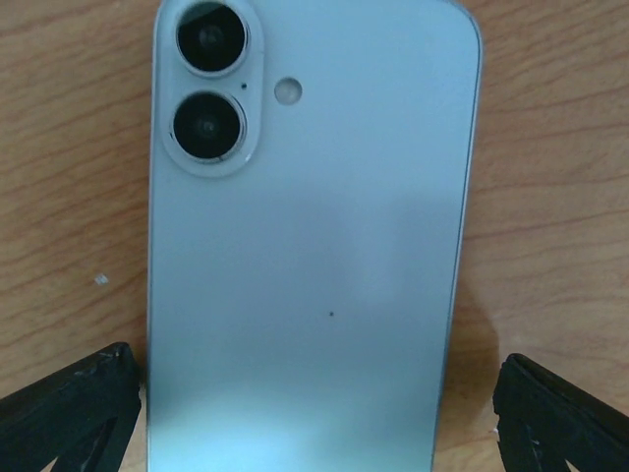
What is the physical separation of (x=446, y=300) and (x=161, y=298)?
0.215 feet

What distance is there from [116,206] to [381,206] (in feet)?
0.207

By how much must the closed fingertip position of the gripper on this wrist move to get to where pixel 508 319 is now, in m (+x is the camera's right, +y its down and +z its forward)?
(0.048, -0.011, 0.002)

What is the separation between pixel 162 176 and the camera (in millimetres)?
84

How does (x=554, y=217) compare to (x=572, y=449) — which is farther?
(x=554, y=217)

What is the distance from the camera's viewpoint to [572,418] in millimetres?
68

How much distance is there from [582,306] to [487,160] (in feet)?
0.148

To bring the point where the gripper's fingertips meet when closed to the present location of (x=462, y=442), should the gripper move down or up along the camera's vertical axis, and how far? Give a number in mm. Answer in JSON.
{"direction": "down", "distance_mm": 23}

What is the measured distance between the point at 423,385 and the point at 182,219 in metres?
0.068

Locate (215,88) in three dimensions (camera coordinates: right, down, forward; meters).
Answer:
(-0.021, -0.031, 0.081)

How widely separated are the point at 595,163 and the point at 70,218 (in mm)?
129

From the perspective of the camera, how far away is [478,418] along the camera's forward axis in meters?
0.101

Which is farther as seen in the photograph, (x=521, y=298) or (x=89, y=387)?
(x=521, y=298)

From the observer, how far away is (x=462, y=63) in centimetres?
8.1

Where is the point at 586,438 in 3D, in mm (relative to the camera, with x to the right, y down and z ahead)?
(46, 35, 64)

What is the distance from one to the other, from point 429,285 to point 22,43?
0.357 ft

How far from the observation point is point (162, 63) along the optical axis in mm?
80

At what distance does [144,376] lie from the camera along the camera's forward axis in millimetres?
98

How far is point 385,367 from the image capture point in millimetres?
91

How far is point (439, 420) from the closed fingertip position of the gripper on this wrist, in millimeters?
36

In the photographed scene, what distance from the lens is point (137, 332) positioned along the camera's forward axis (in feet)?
0.317

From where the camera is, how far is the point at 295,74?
0.264 feet

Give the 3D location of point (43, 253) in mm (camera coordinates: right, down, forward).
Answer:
(-67, 5, 94)

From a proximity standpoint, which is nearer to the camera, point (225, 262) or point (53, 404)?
point (53, 404)

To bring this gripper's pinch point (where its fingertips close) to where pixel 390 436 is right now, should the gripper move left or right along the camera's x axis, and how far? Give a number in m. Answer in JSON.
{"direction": "right", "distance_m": 0.017}
